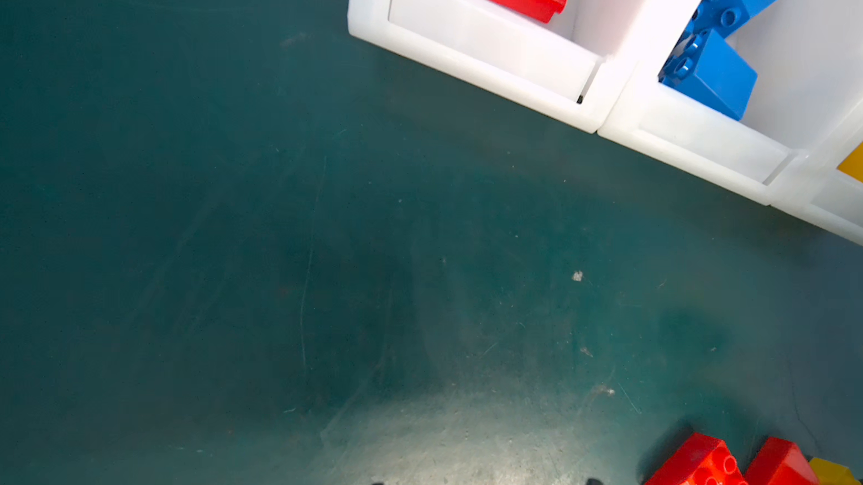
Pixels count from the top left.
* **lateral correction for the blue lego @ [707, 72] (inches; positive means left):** -4.6
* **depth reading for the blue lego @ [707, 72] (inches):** 7.7
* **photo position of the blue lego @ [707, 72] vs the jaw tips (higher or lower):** higher
